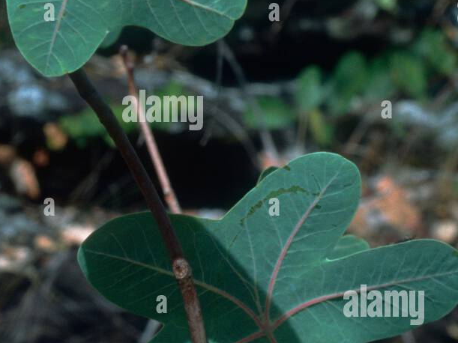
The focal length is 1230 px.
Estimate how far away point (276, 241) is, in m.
0.555
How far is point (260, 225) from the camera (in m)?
0.554
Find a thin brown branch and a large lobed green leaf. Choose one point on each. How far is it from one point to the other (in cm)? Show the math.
Thin brown branch: pixel (194, 327), depth ≈ 54.3 cm
Large lobed green leaf: pixel (270, 312), depth ≈ 56.4 cm
Gap in the image plane ≈ 3.6 cm
Depth gap = 56.4 - 54.3 = 2.1 cm
Straight-line distance = √(gap in the image plane² + depth gap²) = √(3.6² + 2.1²) = 4.2 cm
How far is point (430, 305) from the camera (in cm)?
54.8
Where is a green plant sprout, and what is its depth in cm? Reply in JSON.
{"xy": [158, 263], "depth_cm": 55.4}
